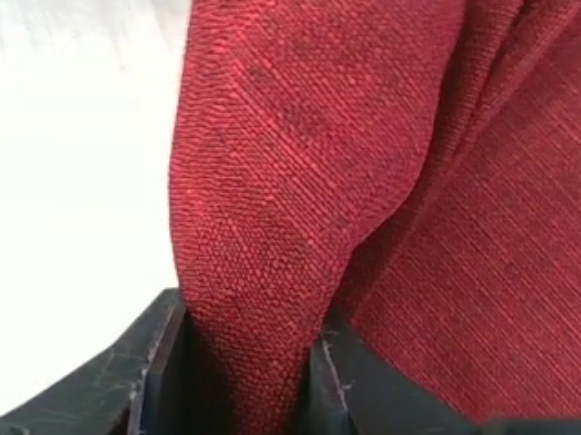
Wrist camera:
If you stretched a string from the point at (549, 173) straight to the point at (119, 55), how long would it be?
96mm.
Is the distance from the camera to the point at (414, 102) smaller than the distance from the camera to the point at (549, 173)? Return a boolean.
True
How distant is the point at (91, 277) from the point at (414, 102)?
87mm.
What distance separates the point at (91, 277) from the camera?
162mm.
How distant is the point at (232, 77) from the point at (255, 106)?
7mm.
Determine whether the point at (119, 55) or the point at (232, 77) is closer to the camera.
The point at (232, 77).
Find the distance between the point at (255, 106) and the camera.
113mm.
